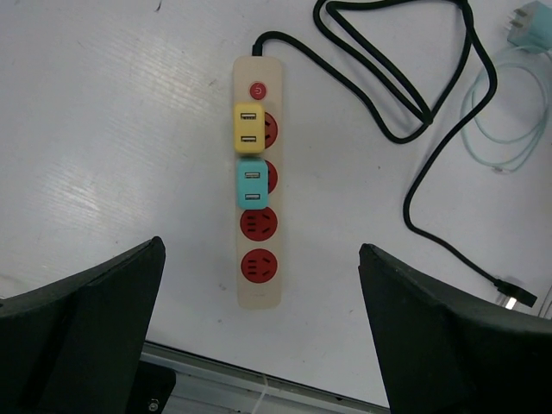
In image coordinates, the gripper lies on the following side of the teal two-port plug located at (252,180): right.
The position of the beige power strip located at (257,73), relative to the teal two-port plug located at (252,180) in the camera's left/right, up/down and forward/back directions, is 3 millimetres to the right, 101 millimetres up and 31 millimetres forward.
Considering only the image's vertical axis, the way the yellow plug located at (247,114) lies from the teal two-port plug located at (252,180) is up.
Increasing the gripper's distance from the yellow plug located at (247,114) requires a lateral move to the right.
